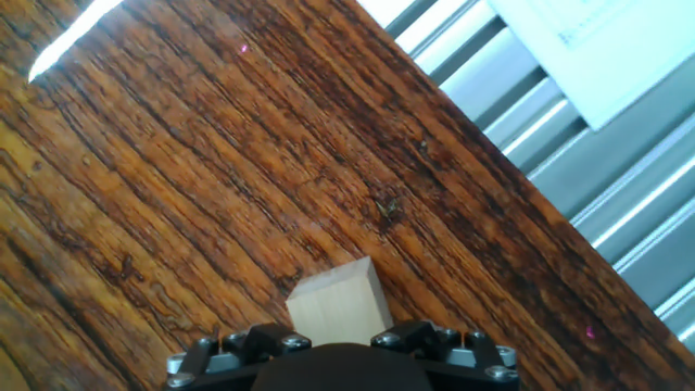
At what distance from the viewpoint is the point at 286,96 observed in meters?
0.309

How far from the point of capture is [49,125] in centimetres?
31.5

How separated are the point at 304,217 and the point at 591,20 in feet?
0.706

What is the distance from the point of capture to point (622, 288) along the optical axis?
0.307 metres

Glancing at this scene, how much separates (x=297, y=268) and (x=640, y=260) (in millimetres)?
215

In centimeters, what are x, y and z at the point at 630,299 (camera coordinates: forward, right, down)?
(30.7, 17.4, 6.7)

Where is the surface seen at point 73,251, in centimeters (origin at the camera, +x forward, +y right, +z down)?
(31.8, -17.9, 3.9)

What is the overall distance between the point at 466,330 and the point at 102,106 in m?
0.271

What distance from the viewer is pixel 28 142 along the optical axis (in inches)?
12.44

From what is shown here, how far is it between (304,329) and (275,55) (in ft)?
0.549

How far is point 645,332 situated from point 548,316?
6.0 centimetres

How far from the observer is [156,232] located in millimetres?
316

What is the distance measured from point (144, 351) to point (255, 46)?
0.209 meters

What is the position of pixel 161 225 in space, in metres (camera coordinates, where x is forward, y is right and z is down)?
(0.315, -0.122, 0.022)

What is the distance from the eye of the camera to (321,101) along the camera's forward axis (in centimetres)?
30.9

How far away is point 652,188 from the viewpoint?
1.001 feet

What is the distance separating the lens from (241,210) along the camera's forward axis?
0.313m

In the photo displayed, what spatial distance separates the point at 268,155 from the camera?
0.311 m
